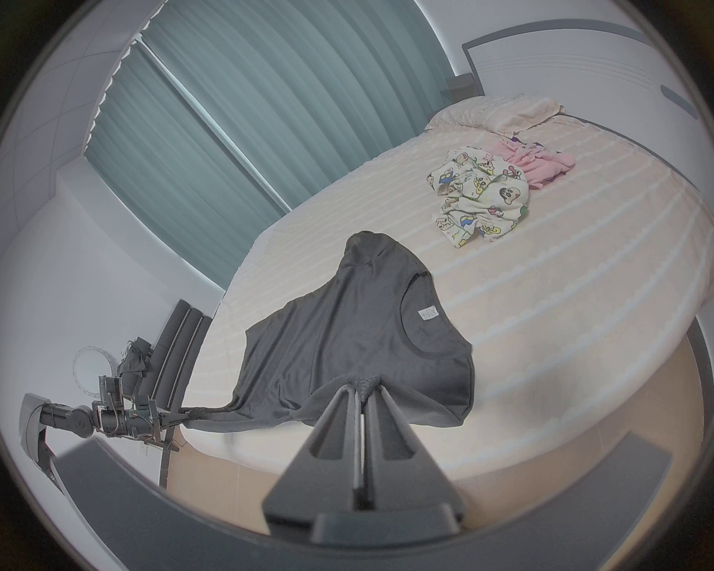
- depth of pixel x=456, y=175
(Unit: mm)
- Depth: 410 mm.
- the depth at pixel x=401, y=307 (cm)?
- Maybe 35.8 cm.
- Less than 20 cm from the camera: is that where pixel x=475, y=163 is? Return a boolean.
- false
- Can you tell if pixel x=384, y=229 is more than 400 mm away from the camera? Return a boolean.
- true
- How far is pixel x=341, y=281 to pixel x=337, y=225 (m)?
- About 0.346 m.
